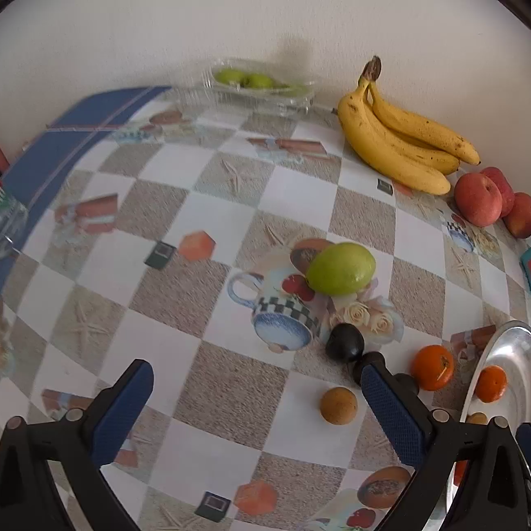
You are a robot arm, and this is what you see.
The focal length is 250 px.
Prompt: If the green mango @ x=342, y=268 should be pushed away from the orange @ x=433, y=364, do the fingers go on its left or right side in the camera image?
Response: Right.

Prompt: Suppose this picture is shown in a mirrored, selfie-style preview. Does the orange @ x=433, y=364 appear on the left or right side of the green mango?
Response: Left.

